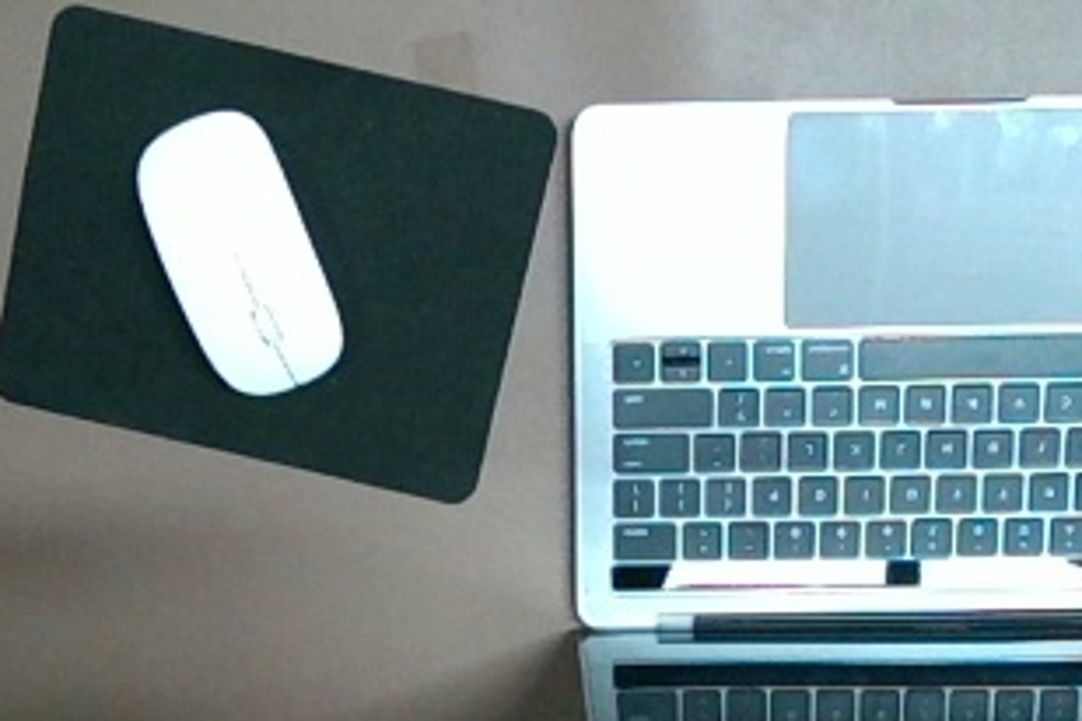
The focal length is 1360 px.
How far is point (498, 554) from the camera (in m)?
0.566
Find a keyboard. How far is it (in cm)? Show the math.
Pixel: (782, 449)
Endpoints: (951, 337), (953, 554)
Apparent span = sqrt((953 - 951)^2 + (554 - 337)^2) = 217 px
Physical span: about 8.8 cm
Distance from the camera = focal length * physical span / apparent span = 1360 * 8.8 / 217 = 55.2 cm
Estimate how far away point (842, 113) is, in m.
0.529
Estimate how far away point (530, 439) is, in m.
0.557
